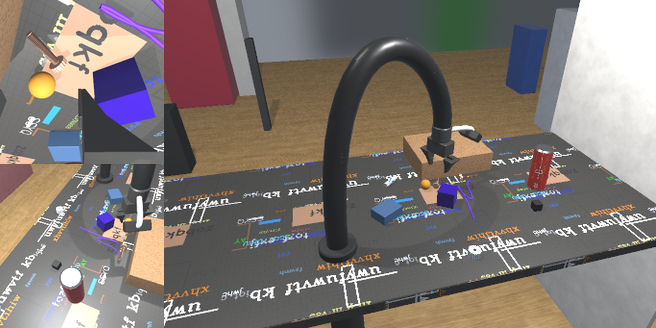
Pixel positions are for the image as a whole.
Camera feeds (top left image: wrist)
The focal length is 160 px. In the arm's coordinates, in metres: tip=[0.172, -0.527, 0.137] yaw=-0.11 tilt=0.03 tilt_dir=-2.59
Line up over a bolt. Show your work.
Bolt: pixel (55, 61)
Where the gripper would land: (50, 54)
Error right in the picture ≈ 0.005 m
Error up in the picture ≈ -0.008 m
Picture right, in the arm's axes = (cos(yaw), sin(yaw)) = (cos(-0.11), sin(-0.11)) = (0.994, -0.110)
Picture up, in the arm's axes = (-sin(yaw), cos(yaw)) = (0.110, 0.994)
Move = error right · picture right + error up · picture up = 0.005 · (0.994, -0.110) + (-0.008) · (0.110, 0.994) = (0.004, -0.009) m
New position = tip + move = (0.172, -0.527) + (0.004, -0.009) = (0.176, -0.536) m
Length of the move = √(0.004² + (-0.009)²) = 0.010 m
Lined up before moving (within 0.02 m)? 0.010 < 0.02, so yes
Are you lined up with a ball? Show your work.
Ball: pixel (42, 84)
Where the gripper would land: (50, 54)
Error right in the picture ≈ -0.010 m
Error up in the picture ≈ -0.028 m
Picture right, in the arm's axes = (cos(yaw), sin(yaw)) = (cos(-0.11), sin(-0.11)) = (0.994, -0.110)
Picture up, in the arm's axes = (-sin(yaw), cos(yaw)) = (0.110, 0.994)
Move = error right · picture right + error up · picture up = -0.010 · (0.994, -0.110) + (-0.028) · (0.110, 0.994) = (-0.013, -0.027) m
New position = tip + move = (0.172, -0.527) + (-0.013, -0.027) = (0.159, -0.554) m
Length of the move = √((-0.013)² + (-0.027)²) = 0.030 m
Lined up (within 0.02 m)? 0.030 ≥ 0.02, so no
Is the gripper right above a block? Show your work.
Block: pixel (122, 93)
Where the gripper would land: (50, 54)
Error right in the picture ≈ 0.068 m
Error up in the picture ≈ -0.020 m
Picture right, in the arm's axes = (cos(yaw), sin(yaw)) = (cos(-0.11), sin(-0.11)) = (0.994, -0.110)
Picture up, in the arm's axes = (-sin(yaw), cos(yaw)) = (0.110, 0.994)
Move = error right · picture right + error up · picture up = 0.068 · (0.994, -0.110) + (-0.020) · (0.110, 0.994) = (0.065, -0.027) m
New position = tip + move = (0.172, -0.527) + (0.065, -0.027) = (0.237, -0.554) m
Length of the move = √(0.065² + (-0.027)²) = 0.070 m
Lined up (within 0.02 m)? 0.070 ≥ 0.02, so no
